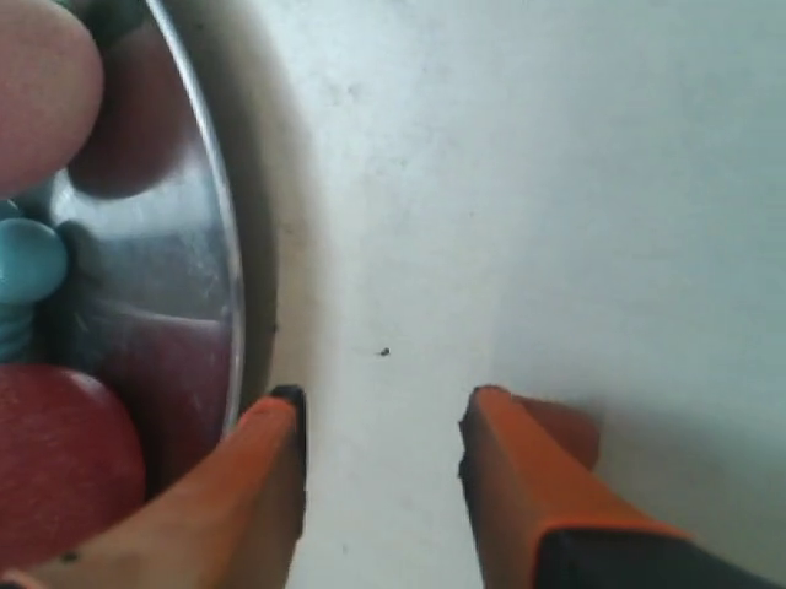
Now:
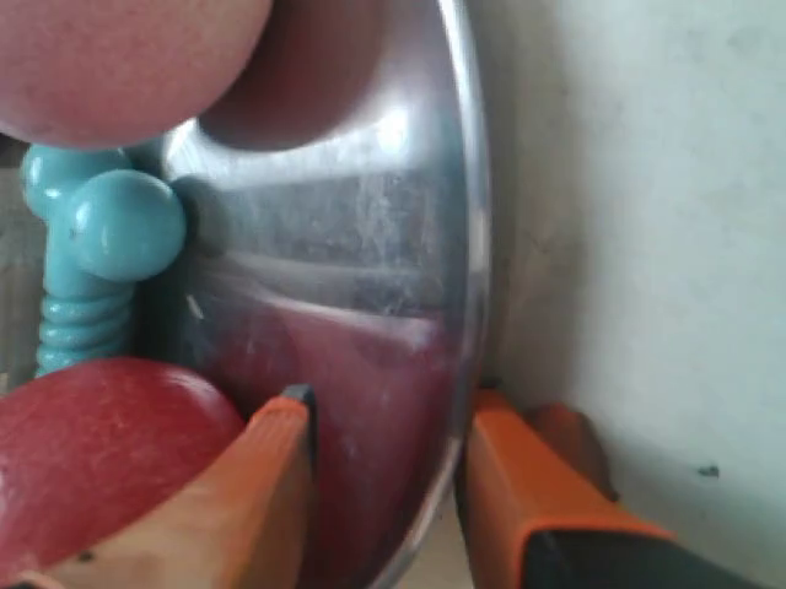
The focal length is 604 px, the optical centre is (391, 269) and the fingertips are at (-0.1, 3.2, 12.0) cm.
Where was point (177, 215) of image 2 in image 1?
[59, 251]
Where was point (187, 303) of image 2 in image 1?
[75, 320]
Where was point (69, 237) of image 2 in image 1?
out of view
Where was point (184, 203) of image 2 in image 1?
[66, 241]
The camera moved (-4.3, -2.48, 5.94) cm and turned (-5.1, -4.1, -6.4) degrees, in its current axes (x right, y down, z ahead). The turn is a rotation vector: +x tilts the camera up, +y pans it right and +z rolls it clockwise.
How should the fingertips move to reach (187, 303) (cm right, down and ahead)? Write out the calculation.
In image 1: (75, 320)
Lens distortion: small
Without the rotation = (75, 320) rotated by (5.1, 4.1, 6.4) degrees = (128, 233)
Shift in y = 233 - 303 = -70 px
Pixels from centre = 233 - 269 = -36 px
Depth = (focal length · move down - pixels from centre · move ahead) / shift = (604 · (-2.48) - (-36) · 5.94) / (-70) = (-1497.92 - (-213.84)) / (-70) = -1284.08 / (-70) = 18.3 cm
Right of the camera = (x - centre x) · depth / focal length = (187 - 391) · 18.3 / 604 = -6.2 cm
Down from the camera = (y - centre y) · depth / focal length = (303 - 269) · 18.3 / 604 = 1.0 cm
From the fingertips = (right, down, depth) - fingertips = (-6.2, 1.0, 18.3) - (-0.1, 3.2, 12.0) = (-6.1, -2.2, 6.3) cm
Would closing now pinch that exact spot? no
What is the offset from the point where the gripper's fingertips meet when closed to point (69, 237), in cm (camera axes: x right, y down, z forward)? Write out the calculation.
In image 1: out of view, so can't triangulate
Estimated depth ≈ 16.6 cm
Right of the camera = (x - centre x) · depth / focal length = (69 - 391) · 16.6 / 604 = -8.8 cm
Down from the camera = (y - centre y) · depth / focal length = (237 - 269) · 16.6 / 604 = -0.9 cm
From the fingertips = (right, down, depth) - fingertips = (-8.8, -0.9, 16.6) - (-0.1, 3.2, 12.0) = (-8.7, -4.1, 4.6) cm
Would closing now pinch that exact spot? no
